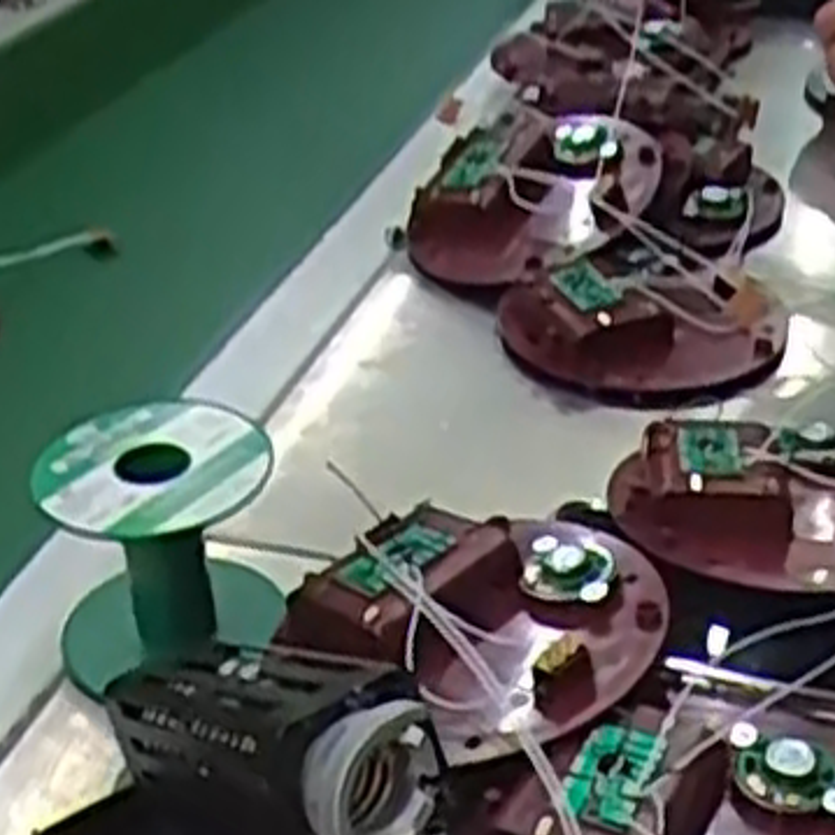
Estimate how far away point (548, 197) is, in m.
0.691
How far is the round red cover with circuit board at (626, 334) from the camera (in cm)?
62.8
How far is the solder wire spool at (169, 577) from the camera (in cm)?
46.4
